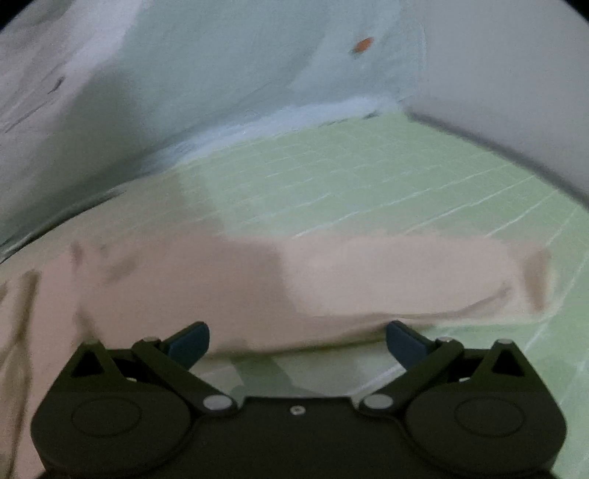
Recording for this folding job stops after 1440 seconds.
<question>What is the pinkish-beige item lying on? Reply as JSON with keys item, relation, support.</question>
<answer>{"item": "pinkish-beige cloth", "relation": "on", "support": "pale green surface with white lines"}</answer>
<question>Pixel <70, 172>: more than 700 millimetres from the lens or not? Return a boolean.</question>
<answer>False</answer>
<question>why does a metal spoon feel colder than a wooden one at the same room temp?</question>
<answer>Metal conducts heat away from your hand faster than wood does.</answer>
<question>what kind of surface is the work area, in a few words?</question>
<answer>pale green with white grid lines</answer>
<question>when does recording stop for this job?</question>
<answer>Recording stops after 1440 seconds.</answer>
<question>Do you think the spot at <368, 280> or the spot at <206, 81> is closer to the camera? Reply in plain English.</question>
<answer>It's the spot at <368, 280>.</answer>
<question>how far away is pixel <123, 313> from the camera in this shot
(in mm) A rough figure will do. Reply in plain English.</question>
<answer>Around 168 millimetres.</answer>
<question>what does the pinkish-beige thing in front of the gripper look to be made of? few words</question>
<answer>soft fabric</answer>
